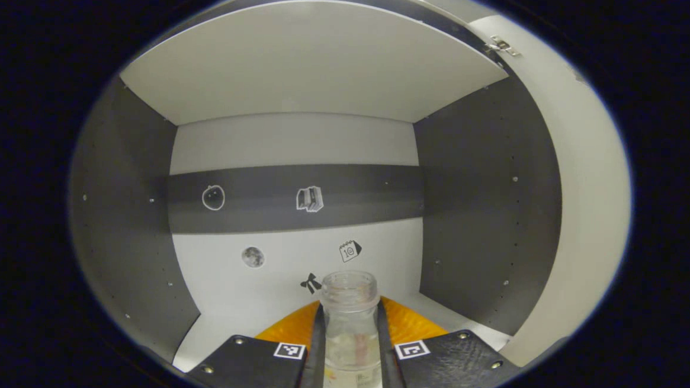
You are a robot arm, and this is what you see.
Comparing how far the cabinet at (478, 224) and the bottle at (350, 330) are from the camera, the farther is the cabinet.
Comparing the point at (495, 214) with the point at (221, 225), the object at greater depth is the point at (221, 225).
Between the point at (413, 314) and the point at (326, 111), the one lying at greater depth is the point at (326, 111).
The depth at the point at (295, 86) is 23.3 cm.
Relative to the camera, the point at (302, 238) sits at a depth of 30.6 cm.
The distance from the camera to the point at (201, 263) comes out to 24.3 cm.
